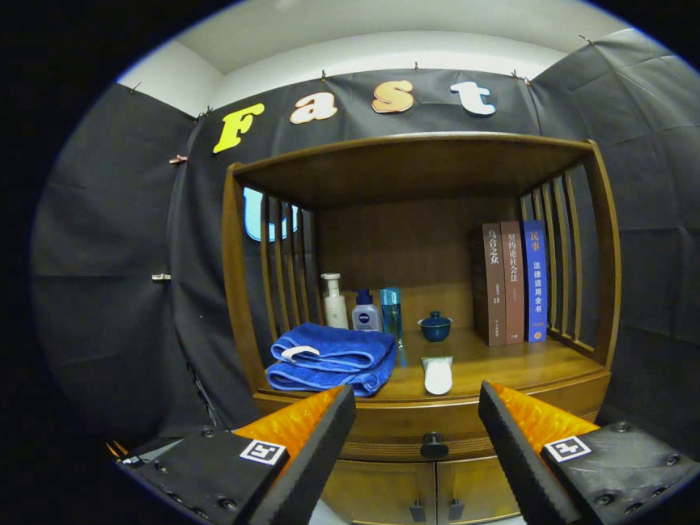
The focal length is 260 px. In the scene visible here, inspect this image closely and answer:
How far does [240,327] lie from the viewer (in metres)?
0.36

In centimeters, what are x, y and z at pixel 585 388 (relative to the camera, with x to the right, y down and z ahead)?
(30.6, 19.7, 21.0)

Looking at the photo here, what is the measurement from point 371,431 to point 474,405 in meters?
0.15

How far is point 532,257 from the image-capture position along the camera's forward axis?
0.41m

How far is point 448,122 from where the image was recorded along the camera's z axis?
0.98m

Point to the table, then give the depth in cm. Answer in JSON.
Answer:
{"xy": [516, 365], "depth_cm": 32.3}

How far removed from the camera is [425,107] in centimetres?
100.6

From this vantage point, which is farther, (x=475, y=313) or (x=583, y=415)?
(x=475, y=313)

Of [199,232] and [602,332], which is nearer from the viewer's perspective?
[602,332]

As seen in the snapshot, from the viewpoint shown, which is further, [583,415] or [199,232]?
[199,232]

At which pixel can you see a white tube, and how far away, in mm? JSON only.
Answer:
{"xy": [439, 374], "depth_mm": 302}

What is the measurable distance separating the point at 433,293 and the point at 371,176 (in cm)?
35.3

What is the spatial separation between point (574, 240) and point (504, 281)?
0.520 ft

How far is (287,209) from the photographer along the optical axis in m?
0.56

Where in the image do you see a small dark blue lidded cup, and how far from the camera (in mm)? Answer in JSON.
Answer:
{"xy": [435, 326], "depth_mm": 501}

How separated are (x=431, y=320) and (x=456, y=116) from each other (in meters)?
1.06

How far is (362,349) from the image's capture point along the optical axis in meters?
0.37

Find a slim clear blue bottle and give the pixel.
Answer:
(389, 311)

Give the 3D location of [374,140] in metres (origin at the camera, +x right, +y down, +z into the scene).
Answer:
(0.022, -0.181, 0.310)

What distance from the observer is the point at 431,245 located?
24.44 inches

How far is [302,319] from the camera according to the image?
57.4 cm

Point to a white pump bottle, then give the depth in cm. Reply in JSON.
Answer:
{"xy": [335, 301], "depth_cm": 54.5}

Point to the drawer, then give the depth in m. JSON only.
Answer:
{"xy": [410, 430], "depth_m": 0.279}
